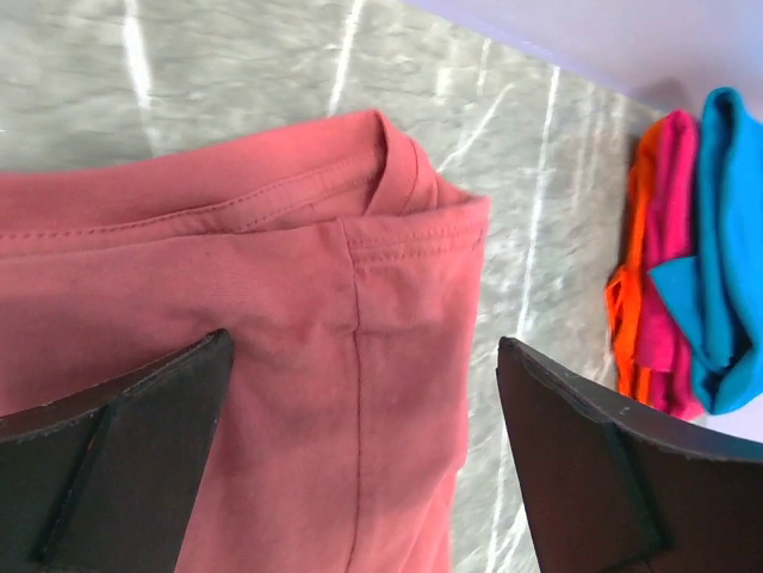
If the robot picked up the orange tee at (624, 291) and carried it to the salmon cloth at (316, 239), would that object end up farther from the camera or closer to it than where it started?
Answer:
Closer
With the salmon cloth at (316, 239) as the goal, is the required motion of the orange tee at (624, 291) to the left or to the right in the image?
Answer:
Left
